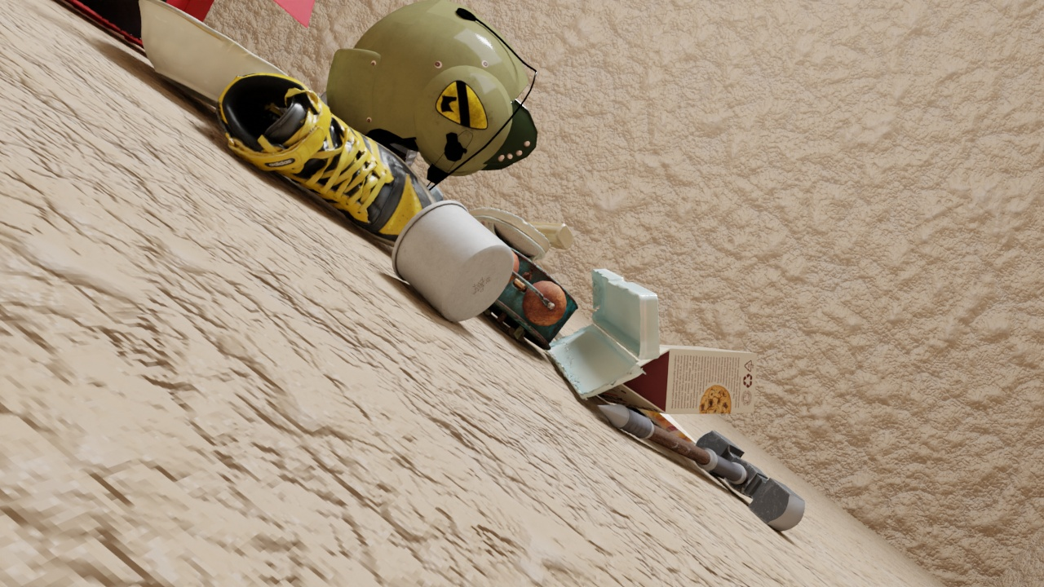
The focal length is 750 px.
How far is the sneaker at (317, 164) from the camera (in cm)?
70.5
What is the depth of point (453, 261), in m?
0.61
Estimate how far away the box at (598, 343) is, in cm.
80.0
